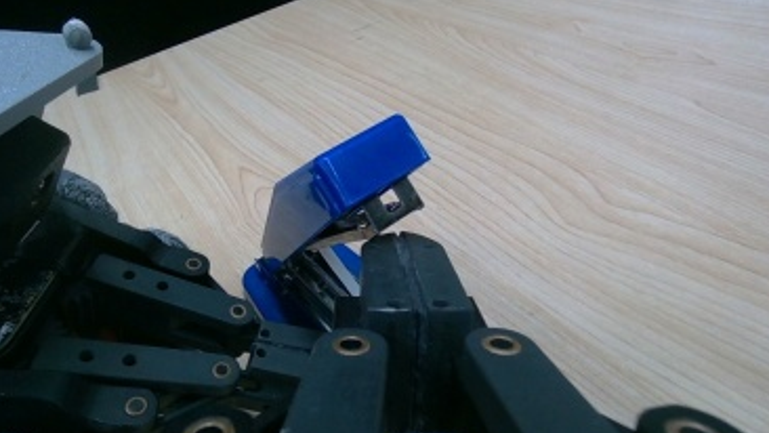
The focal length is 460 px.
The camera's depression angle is 41°.
